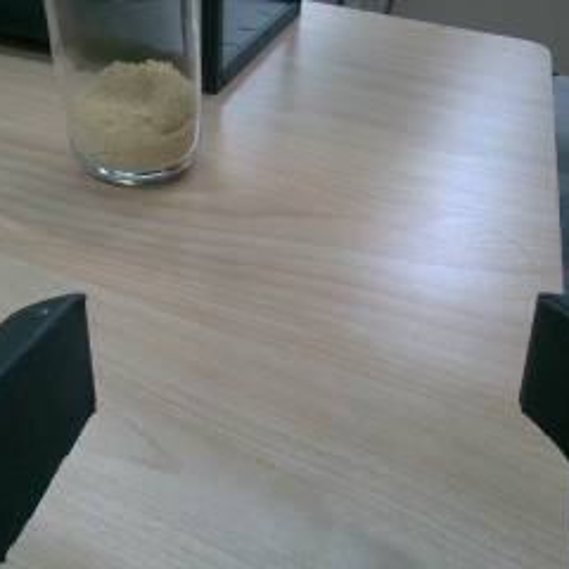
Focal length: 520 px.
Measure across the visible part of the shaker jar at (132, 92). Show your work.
Actual size ≈ 5.6 cm
Endpoints: (62, 92), (200, 92)
Apparent size = 200 − 62 = 138 px
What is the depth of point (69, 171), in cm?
24.0
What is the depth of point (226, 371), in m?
0.161
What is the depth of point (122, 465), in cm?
13.5
